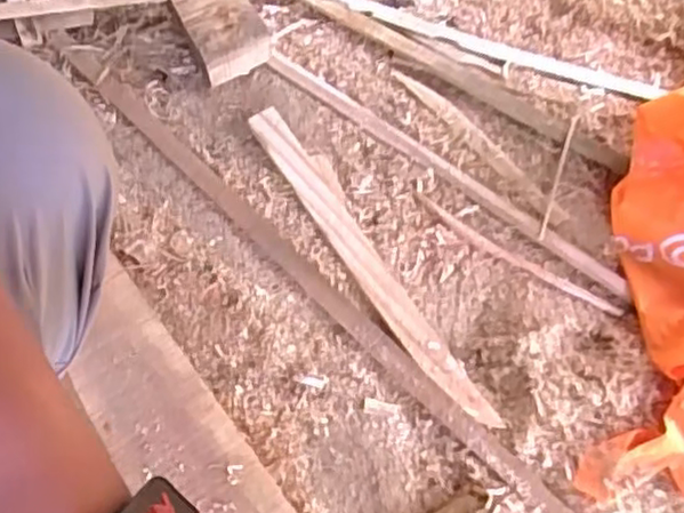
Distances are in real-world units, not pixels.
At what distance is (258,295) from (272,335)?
4.6 cm

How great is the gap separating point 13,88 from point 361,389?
500 mm

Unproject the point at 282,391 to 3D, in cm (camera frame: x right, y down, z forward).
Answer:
(-6.2, 13.5, 74.0)

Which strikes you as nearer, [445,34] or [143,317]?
[143,317]

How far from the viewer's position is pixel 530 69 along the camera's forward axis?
961 mm

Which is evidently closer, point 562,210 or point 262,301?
point 262,301

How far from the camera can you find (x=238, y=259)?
79.5 centimetres

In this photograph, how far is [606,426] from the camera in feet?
2.568

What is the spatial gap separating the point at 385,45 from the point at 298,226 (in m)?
0.279

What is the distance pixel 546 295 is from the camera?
0.853m

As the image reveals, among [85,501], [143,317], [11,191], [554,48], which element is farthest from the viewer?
[554,48]

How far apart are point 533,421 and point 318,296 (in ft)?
0.793

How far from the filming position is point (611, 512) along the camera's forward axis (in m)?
0.739

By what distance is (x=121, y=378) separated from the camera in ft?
2.105

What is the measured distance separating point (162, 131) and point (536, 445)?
518mm

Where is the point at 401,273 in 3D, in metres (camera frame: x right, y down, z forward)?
(0.058, 0.021, 0.841)

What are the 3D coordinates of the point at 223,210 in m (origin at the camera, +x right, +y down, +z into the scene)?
(-0.134, -0.049, 0.821)

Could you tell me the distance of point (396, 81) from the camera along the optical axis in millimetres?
940

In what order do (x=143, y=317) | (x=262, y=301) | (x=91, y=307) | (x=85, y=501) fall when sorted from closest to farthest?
1. (x=85, y=501)
2. (x=91, y=307)
3. (x=143, y=317)
4. (x=262, y=301)

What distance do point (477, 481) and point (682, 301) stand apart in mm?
314

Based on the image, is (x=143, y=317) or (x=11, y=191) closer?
(x=11, y=191)

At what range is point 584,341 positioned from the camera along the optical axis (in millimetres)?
838

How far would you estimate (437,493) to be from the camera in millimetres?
734
